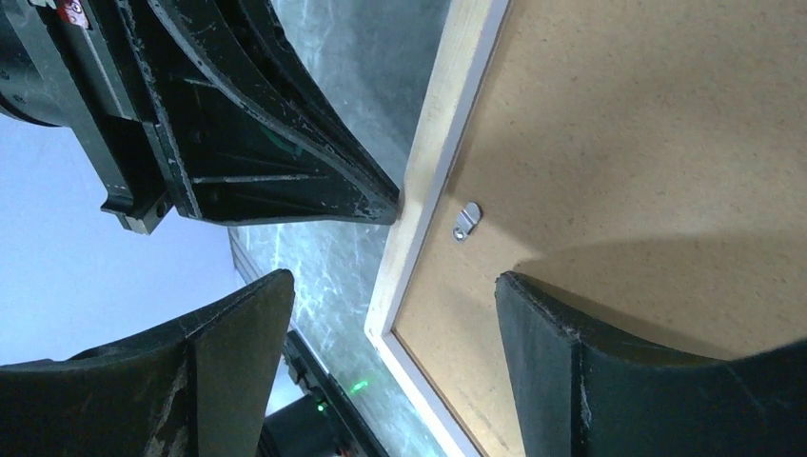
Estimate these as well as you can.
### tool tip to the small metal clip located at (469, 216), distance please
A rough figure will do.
0.04 m

